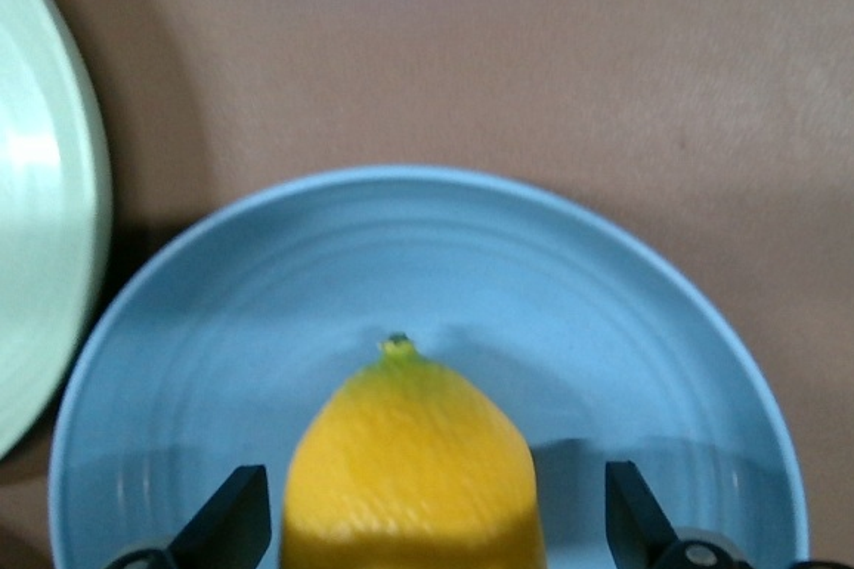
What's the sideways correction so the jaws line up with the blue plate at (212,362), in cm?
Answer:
Left: 6.3 cm
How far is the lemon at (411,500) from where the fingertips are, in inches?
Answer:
2.1 in
